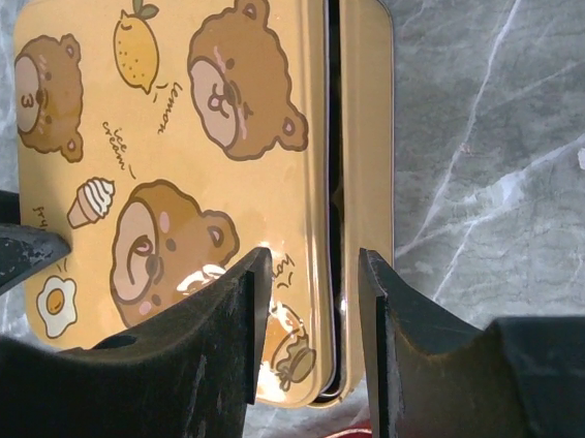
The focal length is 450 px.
(1) Would the gold tin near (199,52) remain out ahead of the end effector after it moves 3.4 cm forward?
Solution: Yes
(2) Relative to the TCP, is the gold tin off to the right?
Solution: No
